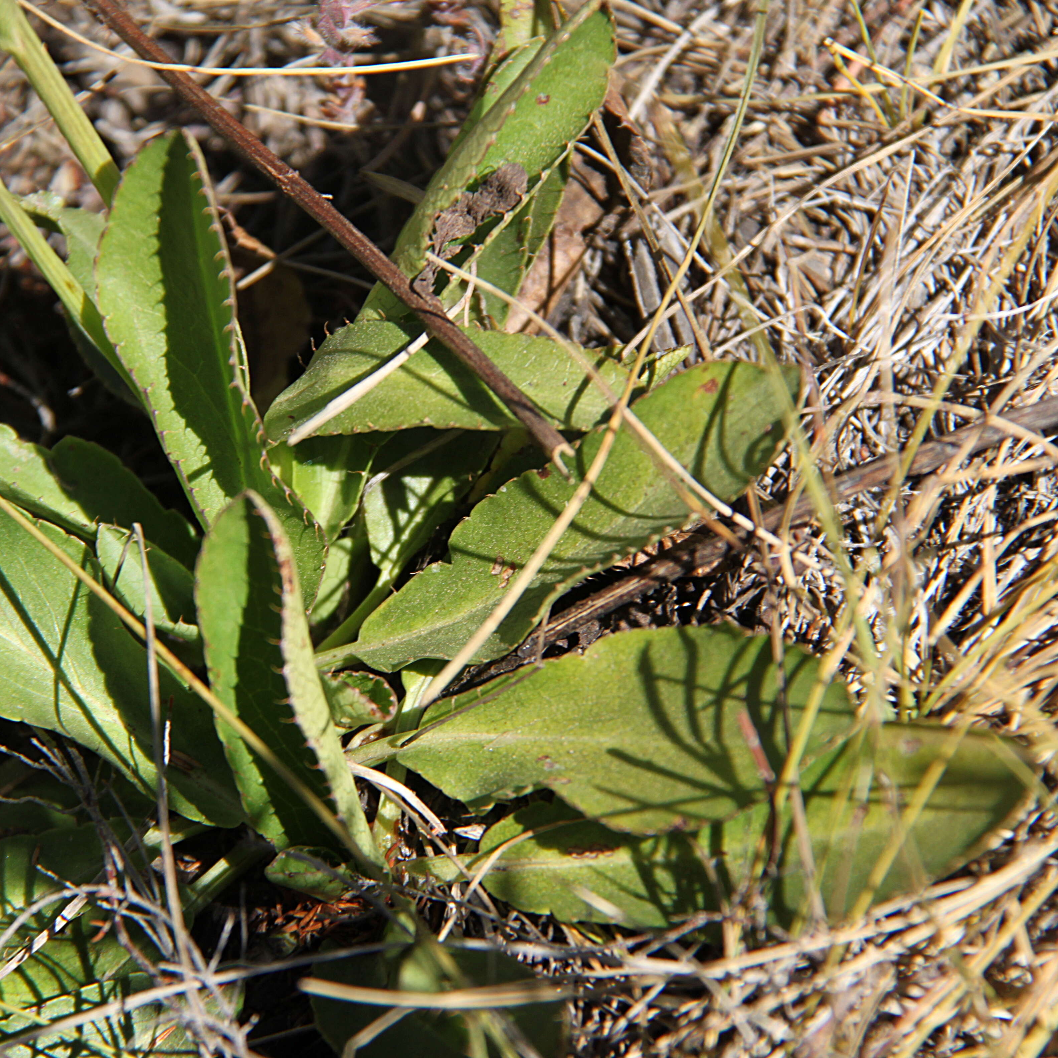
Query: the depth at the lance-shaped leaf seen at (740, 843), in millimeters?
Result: 164
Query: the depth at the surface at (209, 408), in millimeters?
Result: 185
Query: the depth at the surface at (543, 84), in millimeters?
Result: 180
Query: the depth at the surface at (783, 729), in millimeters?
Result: 156
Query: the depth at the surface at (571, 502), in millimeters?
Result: 170
